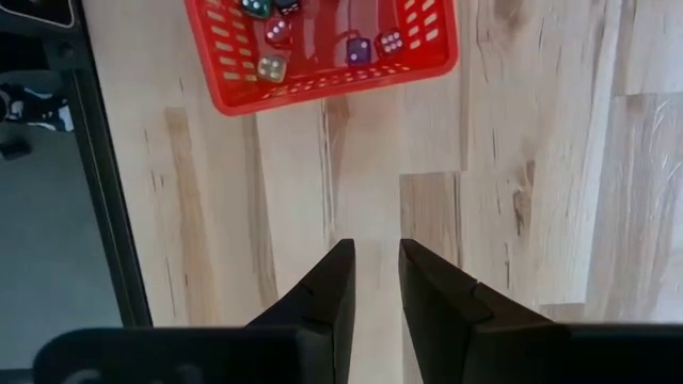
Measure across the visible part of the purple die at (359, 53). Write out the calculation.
Real size ≈ 1.4 cm
Edges: (359, 37), (359, 64)
Size in the image = 64 − 37 = 27 px
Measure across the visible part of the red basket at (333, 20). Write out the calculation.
Real size ≈ 11.4 cm
Edges: (201, 57), (457, 57)
Size in the image = 457 − 201 = 256 px
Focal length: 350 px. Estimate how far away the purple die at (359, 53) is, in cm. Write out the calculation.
Depth = focal length × real size / size in the image = 350 × 1.4 / 27 = 18.1 cm
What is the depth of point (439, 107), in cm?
21.6
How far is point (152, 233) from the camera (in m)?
0.24
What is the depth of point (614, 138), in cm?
22.1
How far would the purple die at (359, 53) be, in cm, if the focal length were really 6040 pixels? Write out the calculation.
Depth = focal length × real size / size in the image = 6040 × 1.4 / 27 = 313.2 cm
